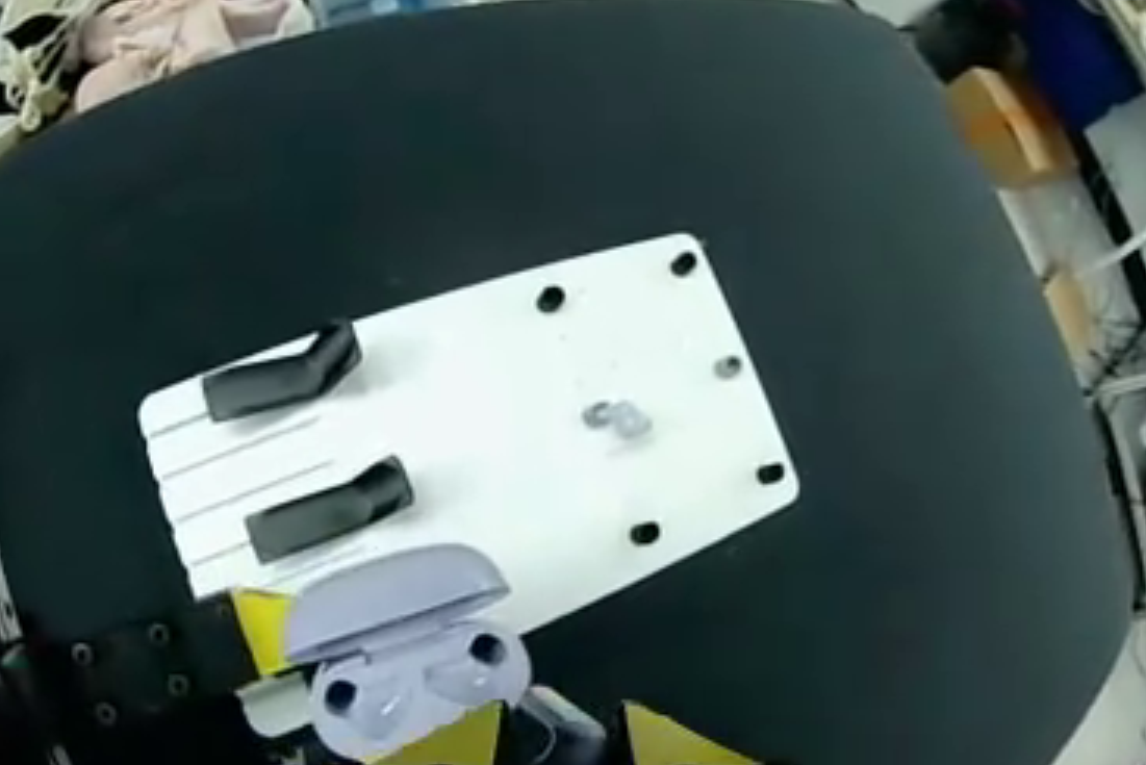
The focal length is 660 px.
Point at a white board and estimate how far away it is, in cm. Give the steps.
Pixel: (473, 385)
Opposite edges: (418, 304), (526, 629)
Span in the image = sqrt((526 - 418)^2 + (629 - 304)^2) = 342 px
True span: about 15.8 cm
Distance from the camera = focal length * true span / span in the image = 660 * 15.8 / 342 = 30.5 cm
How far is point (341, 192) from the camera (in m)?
0.301
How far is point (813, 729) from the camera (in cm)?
34.1
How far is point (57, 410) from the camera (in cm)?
24.3
